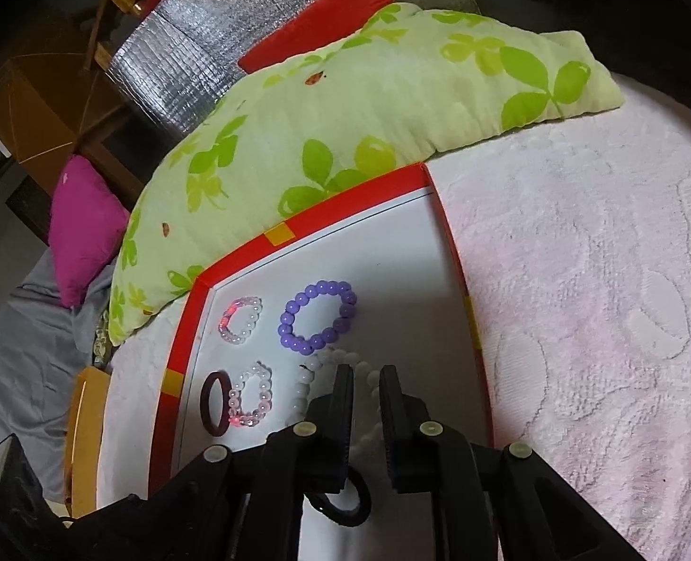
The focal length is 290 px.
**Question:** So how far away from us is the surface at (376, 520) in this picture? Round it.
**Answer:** It's about 4 inches away.

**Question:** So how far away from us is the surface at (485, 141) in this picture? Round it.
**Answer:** It's about 9 inches away.

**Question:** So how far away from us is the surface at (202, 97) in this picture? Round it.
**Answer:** It's about 27 inches away.

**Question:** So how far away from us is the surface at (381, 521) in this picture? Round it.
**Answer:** It's about 4 inches away.

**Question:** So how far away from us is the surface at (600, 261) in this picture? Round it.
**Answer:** It's about 5 inches away.

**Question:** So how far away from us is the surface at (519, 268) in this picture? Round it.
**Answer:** It's about 6 inches away.

